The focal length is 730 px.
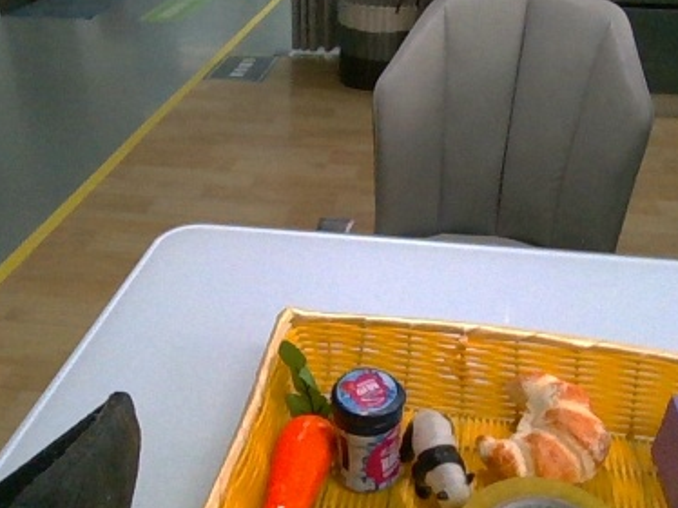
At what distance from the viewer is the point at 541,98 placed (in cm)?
106.8

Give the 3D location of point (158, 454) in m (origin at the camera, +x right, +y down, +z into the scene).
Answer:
(-0.140, 0.156, 0.561)

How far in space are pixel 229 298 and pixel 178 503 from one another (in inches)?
10.62

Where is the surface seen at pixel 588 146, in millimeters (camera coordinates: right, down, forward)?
(363, -157, 1047)

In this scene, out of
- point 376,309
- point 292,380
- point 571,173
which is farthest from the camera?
point 571,173

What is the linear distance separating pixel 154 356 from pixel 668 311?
1.679 ft

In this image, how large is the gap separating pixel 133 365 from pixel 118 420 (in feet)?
1.953

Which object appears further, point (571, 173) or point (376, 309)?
point (571, 173)

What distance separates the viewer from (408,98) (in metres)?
1.073

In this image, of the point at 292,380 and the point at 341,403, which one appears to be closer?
the point at 341,403

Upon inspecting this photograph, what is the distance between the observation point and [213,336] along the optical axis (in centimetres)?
69.8

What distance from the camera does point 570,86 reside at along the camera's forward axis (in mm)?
1042

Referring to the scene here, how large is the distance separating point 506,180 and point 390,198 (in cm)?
18.4

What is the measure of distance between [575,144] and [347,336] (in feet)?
2.089

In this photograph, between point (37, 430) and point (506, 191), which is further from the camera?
point (506, 191)

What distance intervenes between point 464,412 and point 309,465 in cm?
15.0

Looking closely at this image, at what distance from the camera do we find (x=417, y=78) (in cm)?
106.7

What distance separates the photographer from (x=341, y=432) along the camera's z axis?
0.476 meters

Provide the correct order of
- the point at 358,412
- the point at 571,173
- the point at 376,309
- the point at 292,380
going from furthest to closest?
1. the point at 571,173
2. the point at 376,309
3. the point at 292,380
4. the point at 358,412

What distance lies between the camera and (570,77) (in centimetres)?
103.8

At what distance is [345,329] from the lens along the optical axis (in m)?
0.574

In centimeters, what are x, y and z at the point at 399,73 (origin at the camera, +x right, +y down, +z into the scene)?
(8.8, -26.0, 105.0)

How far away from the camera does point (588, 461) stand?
49.0cm
